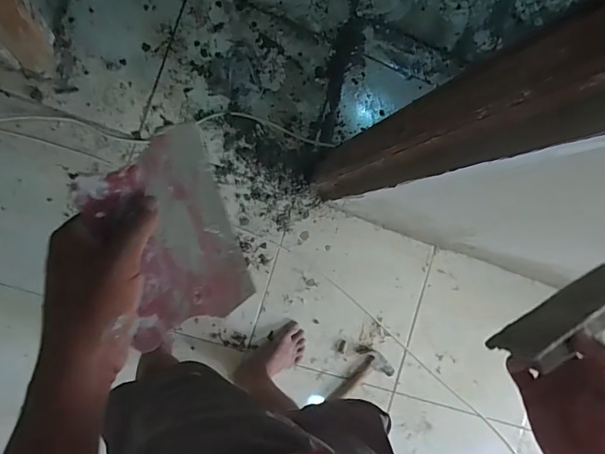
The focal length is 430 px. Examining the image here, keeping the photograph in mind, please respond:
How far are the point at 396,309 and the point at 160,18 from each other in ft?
3.581

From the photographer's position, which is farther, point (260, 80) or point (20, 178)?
point (260, 80)

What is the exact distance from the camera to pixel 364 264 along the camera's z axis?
1.344m

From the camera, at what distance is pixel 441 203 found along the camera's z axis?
1.359m

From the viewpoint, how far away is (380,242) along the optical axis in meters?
1.352

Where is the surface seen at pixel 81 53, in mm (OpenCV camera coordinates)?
(-589, -461, 1115)

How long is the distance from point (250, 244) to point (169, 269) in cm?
91.2

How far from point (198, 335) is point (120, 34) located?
855mm

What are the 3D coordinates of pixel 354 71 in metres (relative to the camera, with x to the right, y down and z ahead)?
(0.155, -0.467, 1.323)

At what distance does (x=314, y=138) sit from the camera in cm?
128.7

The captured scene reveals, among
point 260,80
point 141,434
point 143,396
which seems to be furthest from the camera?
point 260,80

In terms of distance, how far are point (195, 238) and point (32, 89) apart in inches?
39.48

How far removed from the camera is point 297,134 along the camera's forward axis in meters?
1.281

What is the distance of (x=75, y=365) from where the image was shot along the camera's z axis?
260 millimetres

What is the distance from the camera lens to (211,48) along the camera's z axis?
3.969 feet

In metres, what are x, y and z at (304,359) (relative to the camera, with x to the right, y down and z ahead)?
(0.004, 0.391, 1.284)

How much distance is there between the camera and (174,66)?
1186 mm

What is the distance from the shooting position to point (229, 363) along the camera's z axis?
122.3cm

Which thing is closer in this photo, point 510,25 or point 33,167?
point 33,167

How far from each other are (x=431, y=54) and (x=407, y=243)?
585 millimetres

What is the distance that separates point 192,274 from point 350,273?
3.278ft

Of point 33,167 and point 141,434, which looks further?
point 33,167

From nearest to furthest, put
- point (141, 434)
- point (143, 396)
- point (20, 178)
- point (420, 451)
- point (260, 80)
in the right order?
point (141, 434) → point (143, 396) → point (20, 178) → point (260, 80) → point (420, 451)
